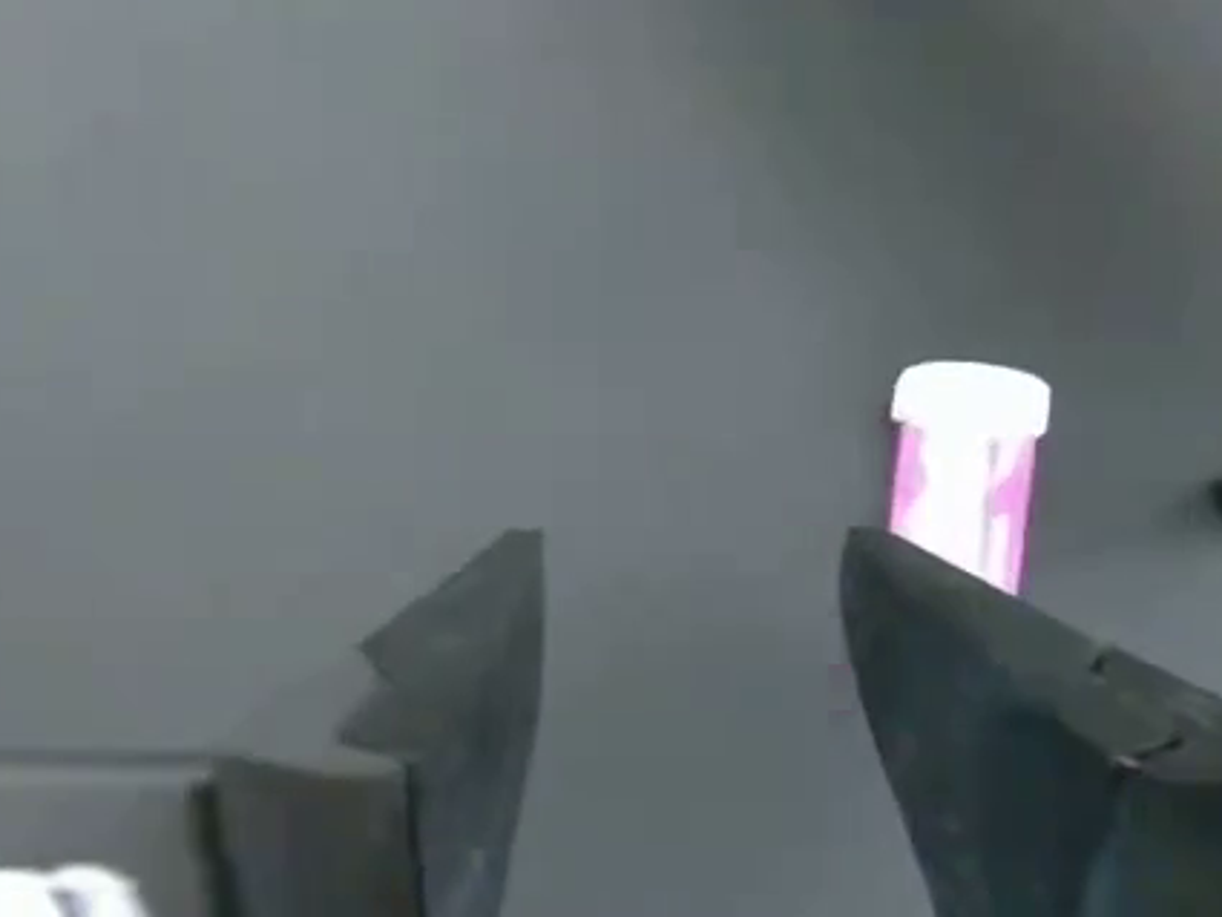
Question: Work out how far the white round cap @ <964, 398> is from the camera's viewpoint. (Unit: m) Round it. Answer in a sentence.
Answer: From where the picture was taken, the white round cap @ <964, 398> is about 0.18 metres away.

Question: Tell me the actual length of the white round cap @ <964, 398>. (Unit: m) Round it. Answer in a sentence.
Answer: Measured along its longest side, the white round cap @ <964, 398> is about 0.03 metres.

